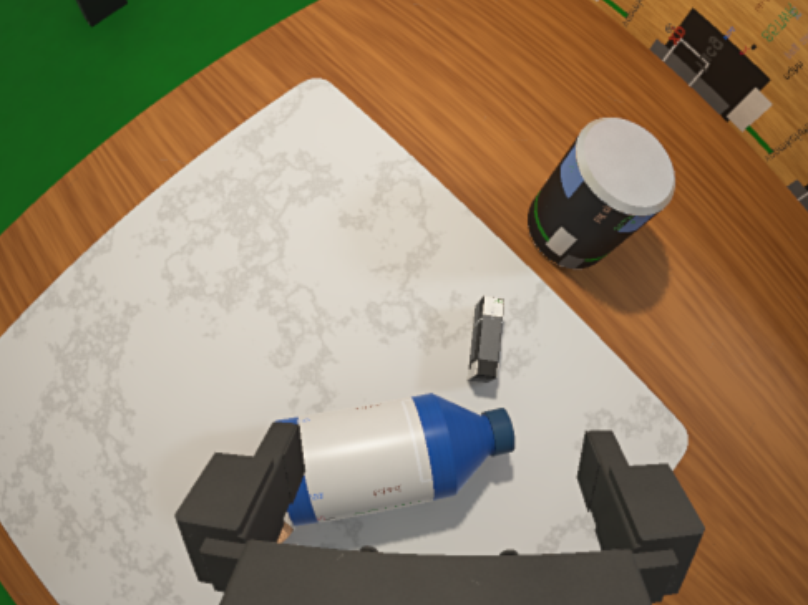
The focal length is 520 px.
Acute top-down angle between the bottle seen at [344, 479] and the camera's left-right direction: 11 degrees
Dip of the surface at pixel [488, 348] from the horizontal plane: 1 degree
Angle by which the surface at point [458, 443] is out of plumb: 55 degrees
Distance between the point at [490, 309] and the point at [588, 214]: 9.2cm
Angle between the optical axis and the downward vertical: 17 degrees
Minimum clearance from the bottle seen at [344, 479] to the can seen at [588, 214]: 12.6cm
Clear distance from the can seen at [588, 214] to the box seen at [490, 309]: 6.0cm
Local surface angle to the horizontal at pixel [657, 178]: 0 degrees
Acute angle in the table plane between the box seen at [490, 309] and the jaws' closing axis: 84 degrees
